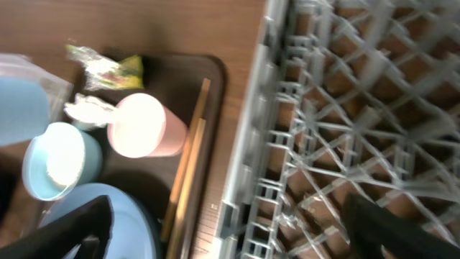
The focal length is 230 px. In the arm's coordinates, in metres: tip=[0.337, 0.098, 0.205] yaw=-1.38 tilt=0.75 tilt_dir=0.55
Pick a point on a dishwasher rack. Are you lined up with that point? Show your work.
Dishwasher rack: at (345, 108)
Going straight down, the gripper lands at: (280, 199)
Offset right in the picture ≈ 0.083 m
Offset up in the picture ≈ 0.107 m
Picture right, in the arm's axes = (cos(yaw), sin(yaw)) = (cos(-1.38), sin(-1.38)) = (0.190, -0.982)
Picture up, in the arm's axes = (-sin(yaw), cos(yaw)) = (0.982, 0.190)
Move = offset right * picture right + offset up * picture up = 0.083 * (0.190, -0.982) + 0.107 * (0.982, 0.190) = (0.121, -0.061) m
Target = tip + move = (0.337, 0.098) + (0.121, -0.061) = (0.458, 0.037) m
Length of the move = sqrt(0.121^2 + (-0.061)^2) = 0.136 m
Lined up (within 0.02 m)? 0.136 >= 0.02, so no
